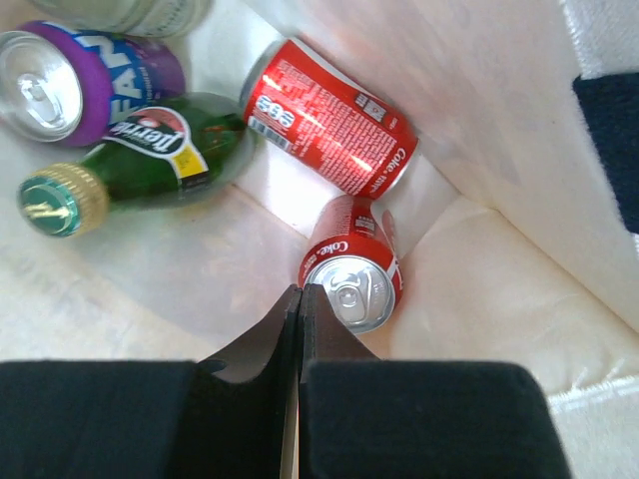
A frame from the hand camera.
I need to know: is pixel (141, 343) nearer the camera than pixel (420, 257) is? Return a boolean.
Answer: true
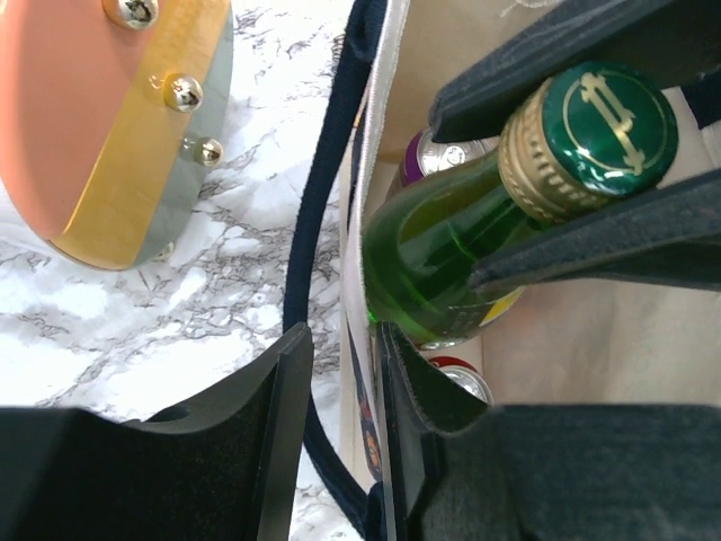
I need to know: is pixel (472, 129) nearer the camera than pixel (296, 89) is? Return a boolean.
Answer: true
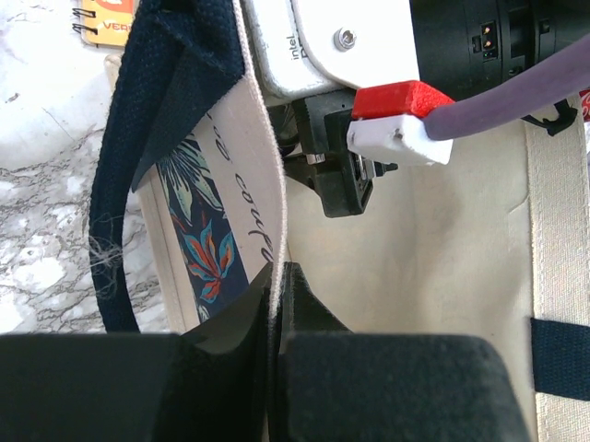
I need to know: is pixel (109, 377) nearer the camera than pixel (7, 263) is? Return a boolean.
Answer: true
